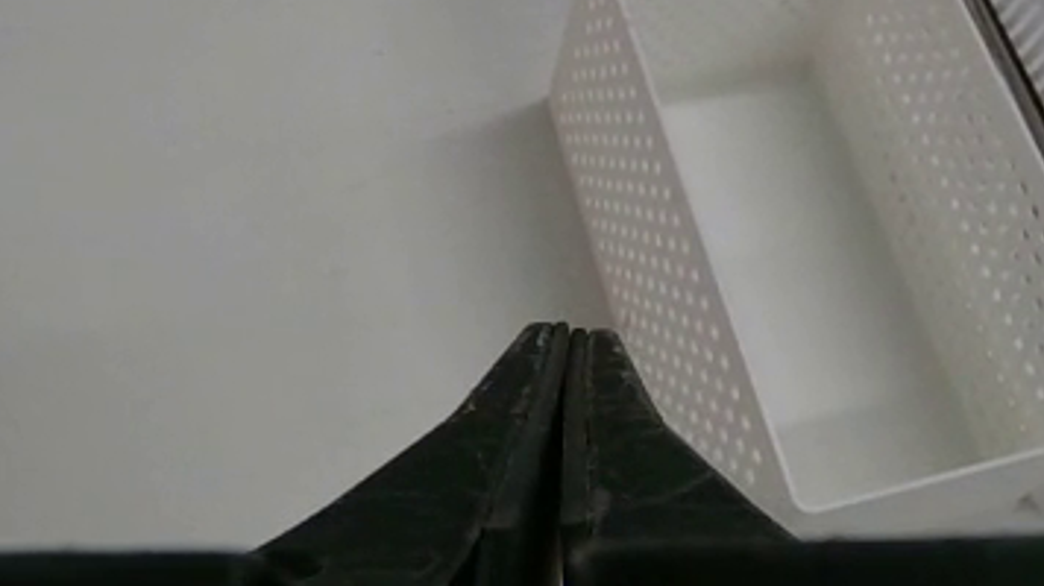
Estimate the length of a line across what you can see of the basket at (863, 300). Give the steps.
True size ≈ 14.9 cm
Edges: (613, 313), (1016, 110)
Apparent size = √((1016 − 613)² + (313 − 110)²) = 451 px
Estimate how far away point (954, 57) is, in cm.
39.0
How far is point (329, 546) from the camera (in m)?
0.077
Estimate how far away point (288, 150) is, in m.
0.418
